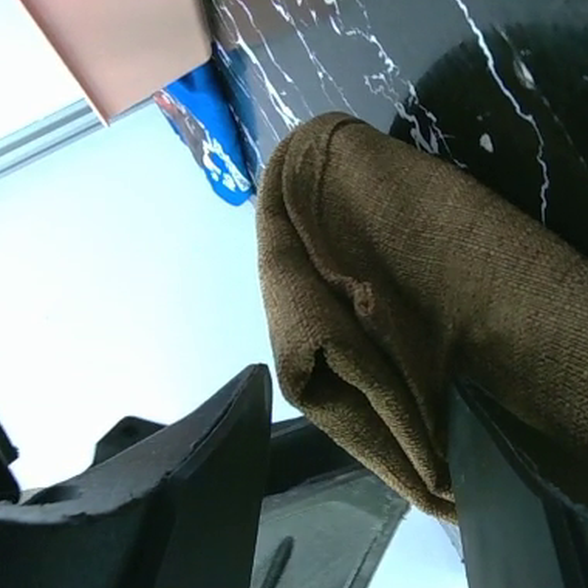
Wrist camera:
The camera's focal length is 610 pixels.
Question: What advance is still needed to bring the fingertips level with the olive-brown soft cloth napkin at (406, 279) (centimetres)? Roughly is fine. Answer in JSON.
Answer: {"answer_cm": 2}

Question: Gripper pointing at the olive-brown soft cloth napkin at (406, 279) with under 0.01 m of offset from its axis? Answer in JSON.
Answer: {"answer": false}

